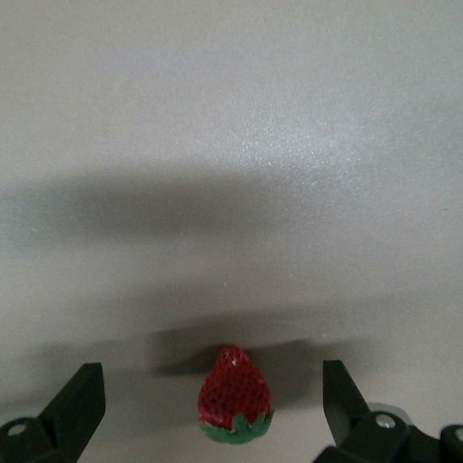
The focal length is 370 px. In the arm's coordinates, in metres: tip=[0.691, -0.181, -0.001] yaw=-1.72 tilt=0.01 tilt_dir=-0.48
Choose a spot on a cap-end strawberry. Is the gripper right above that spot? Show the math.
Cap-end strawberry: pixel (243, 431)
Going straight down, the gripper lands at: (214, 368)
Gap right in the image ≈ 0.012 m
Gap up in the image ≈ -0.016 m
Image right, in the arm's axes = (cos(yaw), sin(yaw)) = (cos(-1.72), sin(-1.72)) = (-0.149, -0.989)
Image up, in the arm's axes = (-sin(yaw), cos(yaw)) = (0.989, -0.149)
Move = gap right × image right + gap up × image up = 0.012 × (-0.149, -0.989) + (-0.016) × (0.989, -0.149) = (-0.018, -0.009) m
New position = tip + move = (0.691, -0.181) + (-0.018, -0.009) = (0.673, -0.190) m
Length of the move = √((-0.018)² + (-0.009)²) = 0.02012 m
Lined up (within 0.02 m)? 0.02012 ≥ 0.02, so no
